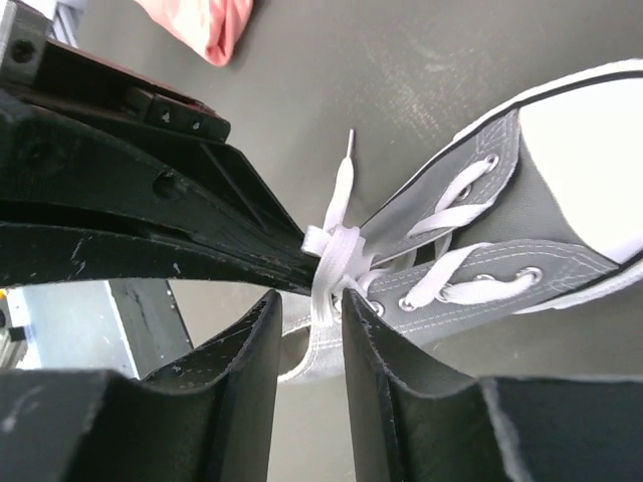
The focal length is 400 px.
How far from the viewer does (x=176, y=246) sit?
0.128 meters

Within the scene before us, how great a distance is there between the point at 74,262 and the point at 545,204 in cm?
16.1

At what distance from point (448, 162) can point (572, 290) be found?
0.252 ft

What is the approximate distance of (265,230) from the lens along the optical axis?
0.146 metres

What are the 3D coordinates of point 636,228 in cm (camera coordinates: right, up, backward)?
(10.7, 0.5, -13.2)

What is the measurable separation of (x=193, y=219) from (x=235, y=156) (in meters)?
0.055

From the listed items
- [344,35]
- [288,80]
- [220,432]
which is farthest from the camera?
[288,80]

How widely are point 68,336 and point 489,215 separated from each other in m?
0.654

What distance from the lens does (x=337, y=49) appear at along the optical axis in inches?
10.29

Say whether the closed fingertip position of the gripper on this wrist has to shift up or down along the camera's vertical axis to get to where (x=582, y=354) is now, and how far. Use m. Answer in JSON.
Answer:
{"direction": "down", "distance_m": 0.031}

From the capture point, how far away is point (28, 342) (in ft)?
2.412

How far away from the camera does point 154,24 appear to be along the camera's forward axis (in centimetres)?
41.1

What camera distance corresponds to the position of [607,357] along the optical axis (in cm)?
17.4

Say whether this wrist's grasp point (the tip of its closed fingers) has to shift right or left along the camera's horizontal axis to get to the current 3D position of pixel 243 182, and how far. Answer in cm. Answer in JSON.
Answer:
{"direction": "left", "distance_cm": 3.0}

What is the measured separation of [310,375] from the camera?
210mm

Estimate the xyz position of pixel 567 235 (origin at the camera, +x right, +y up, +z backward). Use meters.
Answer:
(0.090, 0.003, -0.142)

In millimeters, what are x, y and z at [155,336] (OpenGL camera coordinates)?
(-183, -102, -431)

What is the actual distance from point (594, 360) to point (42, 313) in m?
0.795

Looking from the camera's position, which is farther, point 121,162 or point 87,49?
point 87,49

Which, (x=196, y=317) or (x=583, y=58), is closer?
(x=583, y=58)

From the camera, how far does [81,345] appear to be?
56.9 centimetres

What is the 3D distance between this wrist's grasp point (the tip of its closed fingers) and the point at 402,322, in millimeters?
51

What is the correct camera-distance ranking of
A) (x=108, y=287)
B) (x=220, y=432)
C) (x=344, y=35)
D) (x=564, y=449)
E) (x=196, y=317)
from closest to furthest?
1. (x=564, y=449)
2. (x=220, y=432)
3. (x=344, y=35)
4. (x=196, y=317)
5. (x=108, y=287)

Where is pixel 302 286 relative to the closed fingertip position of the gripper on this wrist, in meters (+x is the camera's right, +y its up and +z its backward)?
(-0.004, 0.004, -0.005)

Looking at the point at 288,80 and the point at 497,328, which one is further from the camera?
the point at 288,80

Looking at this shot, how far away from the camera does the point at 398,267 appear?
17.8cm

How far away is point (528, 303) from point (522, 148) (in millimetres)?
63
